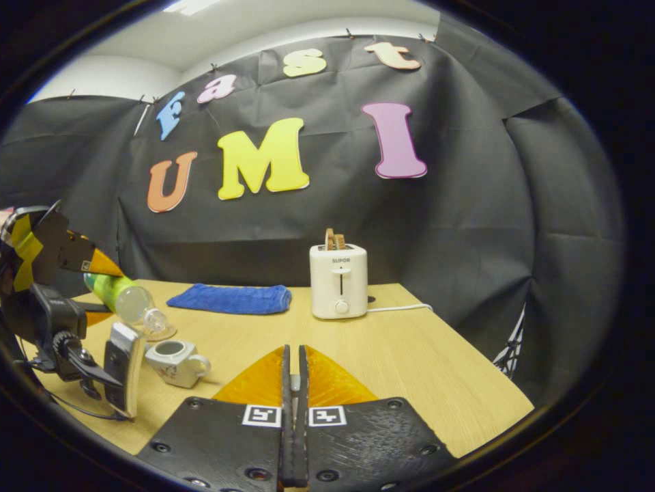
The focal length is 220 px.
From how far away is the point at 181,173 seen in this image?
28.98 inches

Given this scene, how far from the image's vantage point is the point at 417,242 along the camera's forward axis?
0.614 meters

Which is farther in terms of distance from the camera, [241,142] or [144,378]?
[241,142]

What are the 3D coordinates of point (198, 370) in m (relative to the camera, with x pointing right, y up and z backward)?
(-0.158, -0.183, -0.196)

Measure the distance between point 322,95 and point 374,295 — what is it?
2.649 ft

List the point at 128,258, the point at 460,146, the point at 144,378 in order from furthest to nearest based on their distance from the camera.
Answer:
the point at 128,258 → the point at 460,146 → the point at 144,378

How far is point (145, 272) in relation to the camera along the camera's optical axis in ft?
2.552

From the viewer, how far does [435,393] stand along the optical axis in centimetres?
17.5

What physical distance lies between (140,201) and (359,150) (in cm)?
103.9

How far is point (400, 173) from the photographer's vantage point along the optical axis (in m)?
0.565

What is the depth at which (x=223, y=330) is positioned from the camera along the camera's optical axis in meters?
0.377

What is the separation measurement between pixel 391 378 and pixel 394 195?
0.528m

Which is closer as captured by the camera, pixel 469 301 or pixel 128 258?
pixel 469 301

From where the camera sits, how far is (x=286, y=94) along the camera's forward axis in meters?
0.652

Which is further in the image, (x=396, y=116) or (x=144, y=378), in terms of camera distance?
(x=396, y=116)

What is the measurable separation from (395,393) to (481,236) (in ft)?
1.841

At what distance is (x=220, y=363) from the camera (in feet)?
0.840

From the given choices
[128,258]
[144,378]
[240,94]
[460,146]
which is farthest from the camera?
[128,258]

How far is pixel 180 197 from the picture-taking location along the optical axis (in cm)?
73.4

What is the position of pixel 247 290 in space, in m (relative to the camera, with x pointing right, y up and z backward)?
(-0.238, -0.151, -0.605)

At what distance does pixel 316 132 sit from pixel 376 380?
2.461 ft

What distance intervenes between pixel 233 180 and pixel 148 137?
0.820m

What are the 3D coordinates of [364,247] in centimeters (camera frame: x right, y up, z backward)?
(11.2, -0.3, -65.4)
